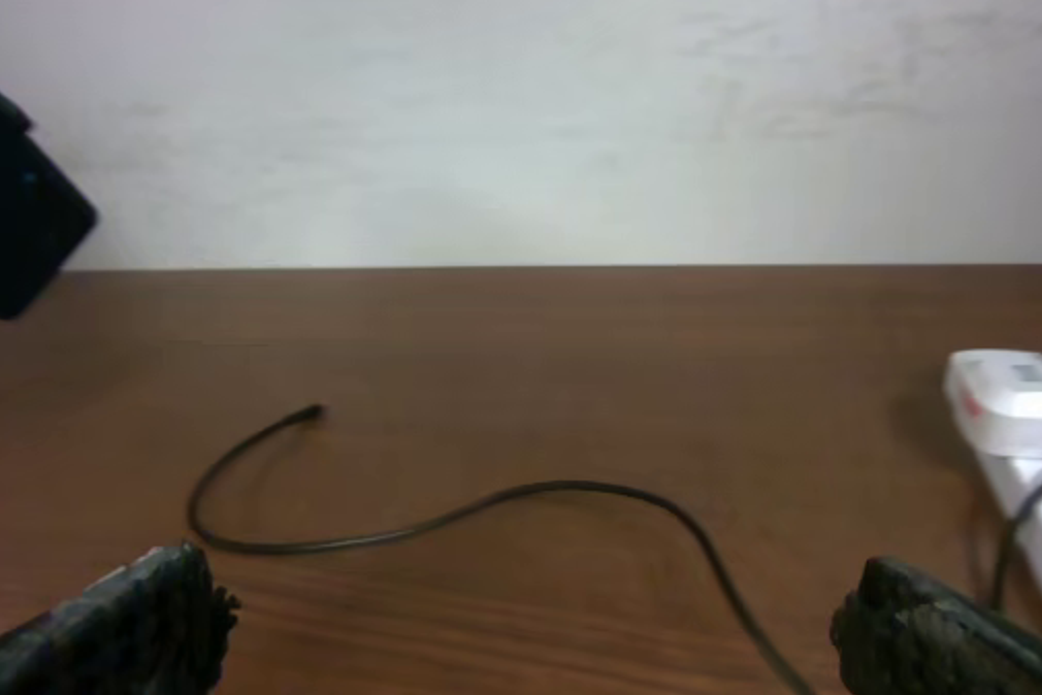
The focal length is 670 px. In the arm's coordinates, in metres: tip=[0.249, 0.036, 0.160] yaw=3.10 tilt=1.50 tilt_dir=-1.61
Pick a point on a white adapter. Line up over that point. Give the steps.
White adapter: at (1036, 411)
Where the gripper would land: below the picture
Offset right in the picture ≈ 0.215 m
Offset up in the picture ≈ 0.185 m
Picture right, in the arm's axes = (cos(yaw), sin(yaw)) = (cos(3.10), sin(3.10)) = (-0.999, 0.042)
Picture up, in the arm's axes = (-sin(yaw), cos(yaw)) = (-0.042, -0.999)
Move = offset right · picture right + offset up · picture up = 0.215 · (-0.999, 0.042) + 0.185 · (-0.042, -0.999) = (-0.223, -0.176) m
Target = tip + move = (0.249, 0.036) + (-0.223, -0.176) = (0.026, -0.140) m
Length of the move = √((-0.223)² + (-0.176)²) = 0.284 m
Lined up before moving (within 0.02 m)? 0.284 ≥ 0.02, so no
